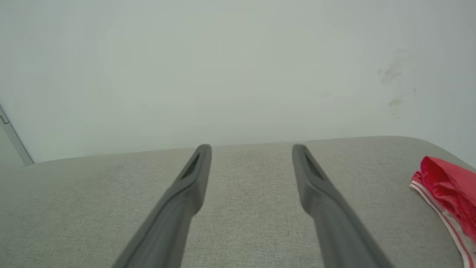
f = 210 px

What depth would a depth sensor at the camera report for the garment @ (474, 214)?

19.4 centimetres

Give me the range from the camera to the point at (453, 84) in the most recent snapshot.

55.5 centimetres

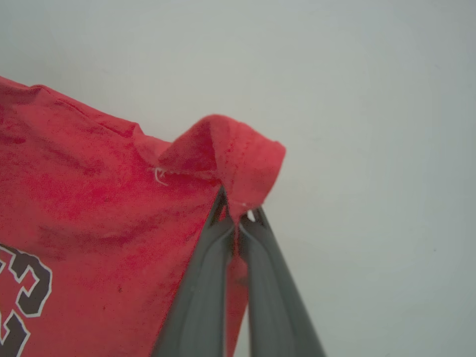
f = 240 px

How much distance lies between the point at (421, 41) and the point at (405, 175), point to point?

13.2 centimetres

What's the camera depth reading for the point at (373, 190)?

24.1 centimetres

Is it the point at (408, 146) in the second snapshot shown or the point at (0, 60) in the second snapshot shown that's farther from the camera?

the point at (0, 60) in the second snapshot shown

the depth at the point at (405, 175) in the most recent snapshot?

23.9 centimetres

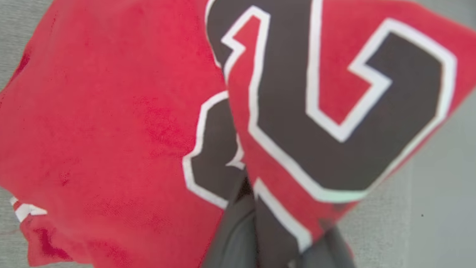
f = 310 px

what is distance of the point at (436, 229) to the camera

66.3 centimetres

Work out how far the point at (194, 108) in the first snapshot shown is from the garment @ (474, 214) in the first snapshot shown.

67.0 centimetres

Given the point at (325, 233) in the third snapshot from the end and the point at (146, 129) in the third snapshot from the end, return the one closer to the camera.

the point at (325, 233) in the third snapshot from the end

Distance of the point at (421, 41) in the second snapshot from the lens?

23.4 centimetres

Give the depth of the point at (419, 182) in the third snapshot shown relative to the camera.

65.6 centimetres

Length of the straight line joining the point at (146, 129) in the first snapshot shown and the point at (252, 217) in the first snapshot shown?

61.6 centimetres

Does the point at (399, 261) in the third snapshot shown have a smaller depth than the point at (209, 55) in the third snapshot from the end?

yes

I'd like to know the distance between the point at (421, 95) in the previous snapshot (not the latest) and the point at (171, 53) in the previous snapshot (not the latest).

26.1 centimetres

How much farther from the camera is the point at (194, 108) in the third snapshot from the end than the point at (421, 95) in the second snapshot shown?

47.6 centimetres

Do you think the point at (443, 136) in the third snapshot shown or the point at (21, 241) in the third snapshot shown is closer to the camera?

the point at (21, 241) in the third snapshot shown

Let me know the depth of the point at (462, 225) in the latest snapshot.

67.4 centimetres

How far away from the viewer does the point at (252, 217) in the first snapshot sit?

28.2 centimetres

